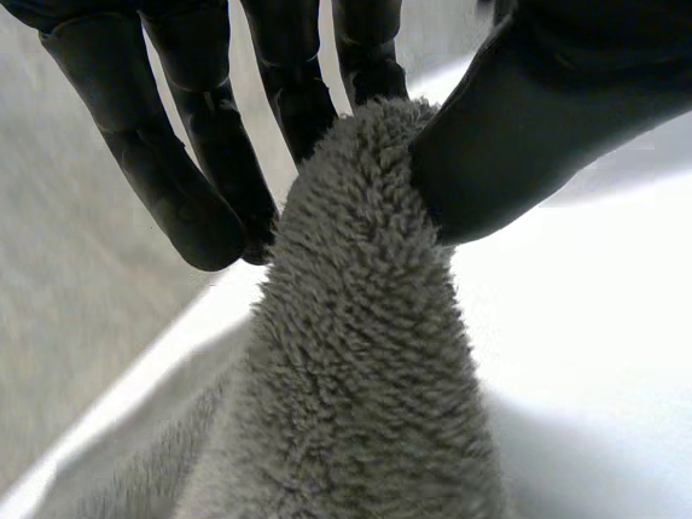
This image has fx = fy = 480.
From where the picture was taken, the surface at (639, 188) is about 30.0 cm away.
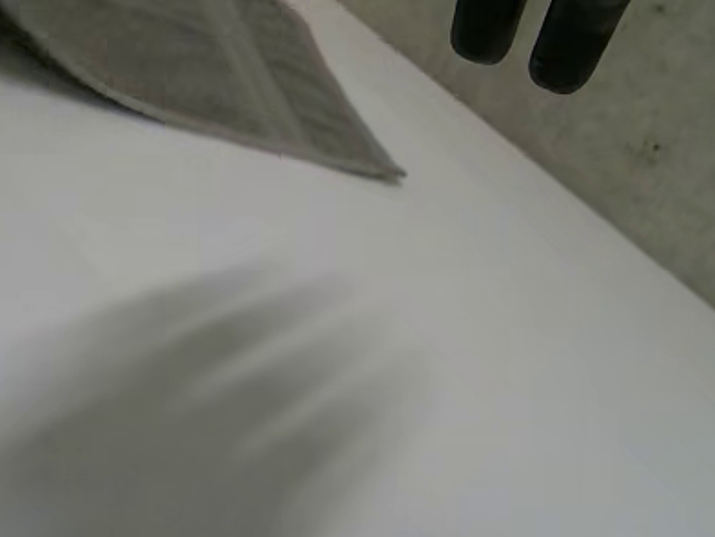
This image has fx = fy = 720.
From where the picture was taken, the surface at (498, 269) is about 45.0 cm away.
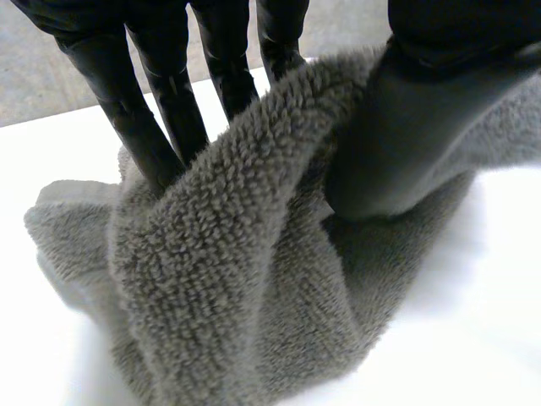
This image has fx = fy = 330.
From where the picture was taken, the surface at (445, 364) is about 19.8 cm away.
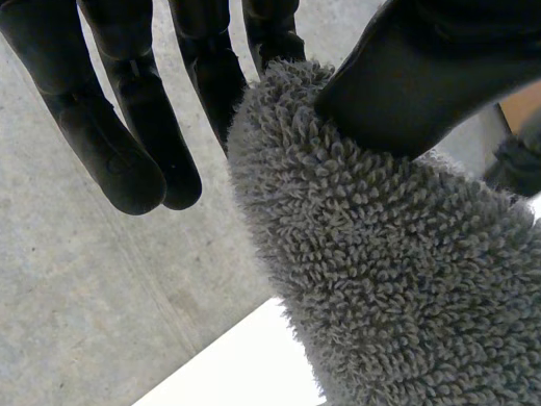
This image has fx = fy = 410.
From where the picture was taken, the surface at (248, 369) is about 60.8 cm away.
